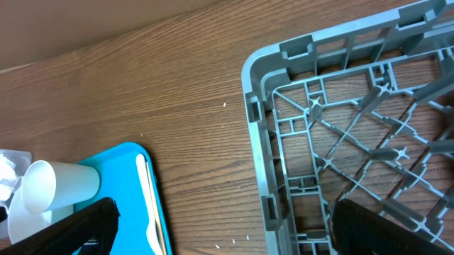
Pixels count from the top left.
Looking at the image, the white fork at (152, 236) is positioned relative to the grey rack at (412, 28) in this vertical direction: down.
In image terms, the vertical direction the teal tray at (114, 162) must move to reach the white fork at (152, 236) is down.
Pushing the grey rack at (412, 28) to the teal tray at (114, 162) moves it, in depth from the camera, farther
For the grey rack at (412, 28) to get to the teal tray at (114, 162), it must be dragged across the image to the left.
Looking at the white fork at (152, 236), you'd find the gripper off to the right in this shot.
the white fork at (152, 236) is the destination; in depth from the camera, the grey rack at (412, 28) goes farther
